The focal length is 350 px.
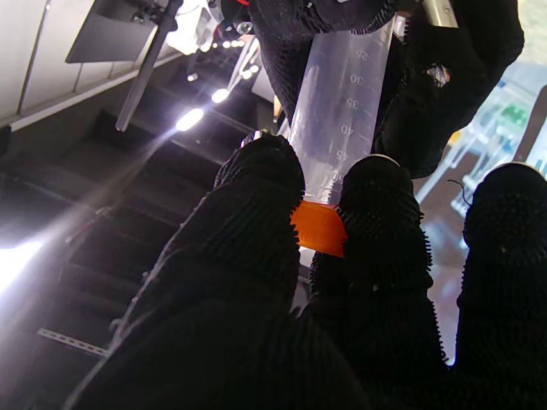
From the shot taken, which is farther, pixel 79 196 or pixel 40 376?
pixel 79 196

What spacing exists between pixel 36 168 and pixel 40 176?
0.397ft

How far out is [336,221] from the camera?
0.119 meters

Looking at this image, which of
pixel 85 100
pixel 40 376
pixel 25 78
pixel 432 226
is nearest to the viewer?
pixel 432 226

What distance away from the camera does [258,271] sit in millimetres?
73

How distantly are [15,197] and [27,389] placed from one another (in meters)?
1.953

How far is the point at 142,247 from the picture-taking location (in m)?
3.770

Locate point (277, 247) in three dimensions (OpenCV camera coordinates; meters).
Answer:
(0.001, 0.009, 0.077)

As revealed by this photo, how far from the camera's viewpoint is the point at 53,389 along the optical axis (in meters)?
2.471

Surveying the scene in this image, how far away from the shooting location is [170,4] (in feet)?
3.736

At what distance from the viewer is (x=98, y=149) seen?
4.685 m

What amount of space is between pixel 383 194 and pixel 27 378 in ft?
10.045

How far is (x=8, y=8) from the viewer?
2.895m

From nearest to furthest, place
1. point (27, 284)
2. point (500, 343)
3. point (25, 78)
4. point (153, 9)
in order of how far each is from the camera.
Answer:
point (500, 343)
point (153, 9)
point (27, 284)
point (25, 78)

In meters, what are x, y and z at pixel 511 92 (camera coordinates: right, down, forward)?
(0.582, -0.277, 0.780)

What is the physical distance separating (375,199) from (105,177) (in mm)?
4612

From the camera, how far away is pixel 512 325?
85mm

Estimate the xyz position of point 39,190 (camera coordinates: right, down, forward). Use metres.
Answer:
(-2.230, -0.142, 3.713)

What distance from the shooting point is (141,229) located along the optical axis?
393.4 cm

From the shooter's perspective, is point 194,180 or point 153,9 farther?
point 194,180

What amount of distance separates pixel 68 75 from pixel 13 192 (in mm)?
1328

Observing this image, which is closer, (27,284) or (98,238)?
(27,284)

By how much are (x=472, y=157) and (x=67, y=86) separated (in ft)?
14.474
